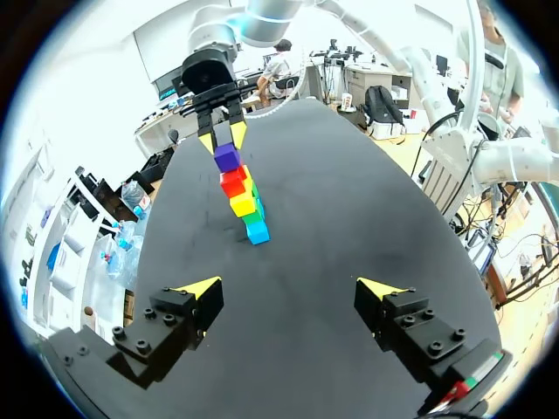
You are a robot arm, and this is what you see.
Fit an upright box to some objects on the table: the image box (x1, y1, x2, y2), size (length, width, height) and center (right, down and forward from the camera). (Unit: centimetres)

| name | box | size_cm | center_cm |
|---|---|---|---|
| blue cube | [246, 221, 270, 245] | [3.4, 2.3, 3.4] | [-3.5, 4.3, 31.2] |

